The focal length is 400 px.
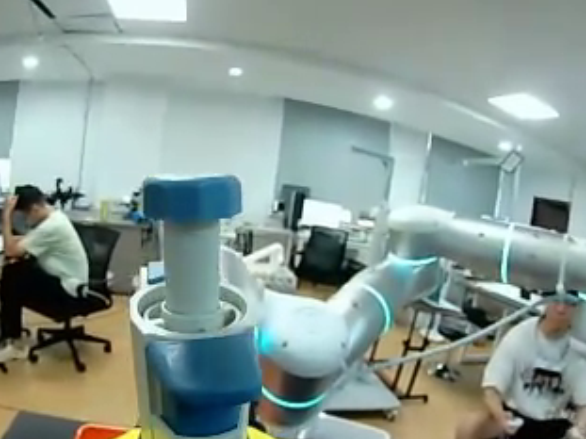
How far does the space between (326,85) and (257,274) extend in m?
3.05

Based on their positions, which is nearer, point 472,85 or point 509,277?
point 509,277

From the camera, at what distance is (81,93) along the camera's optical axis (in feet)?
15.54

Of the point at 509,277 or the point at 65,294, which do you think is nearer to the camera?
the point at 509,277

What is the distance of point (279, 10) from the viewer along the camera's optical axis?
282.4 centimetres

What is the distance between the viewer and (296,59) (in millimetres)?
3738

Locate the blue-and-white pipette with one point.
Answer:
(191, 358)

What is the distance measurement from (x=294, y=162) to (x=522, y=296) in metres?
3.52

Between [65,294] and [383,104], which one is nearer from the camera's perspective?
[65,294]

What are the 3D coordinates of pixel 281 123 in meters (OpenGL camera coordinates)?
(-0.114, 1.340, -5.506)

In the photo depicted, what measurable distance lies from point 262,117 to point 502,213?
4.21 meters

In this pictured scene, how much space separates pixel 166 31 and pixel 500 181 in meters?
5.45

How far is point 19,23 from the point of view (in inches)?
105.52

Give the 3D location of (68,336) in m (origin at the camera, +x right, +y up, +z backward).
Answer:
(-1.479, -0.766, -2.279)

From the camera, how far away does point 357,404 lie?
2.25m

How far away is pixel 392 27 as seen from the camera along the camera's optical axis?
2.81 meters

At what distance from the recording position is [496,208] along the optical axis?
642.8 centimetres

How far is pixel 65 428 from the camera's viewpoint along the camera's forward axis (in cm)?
61.8
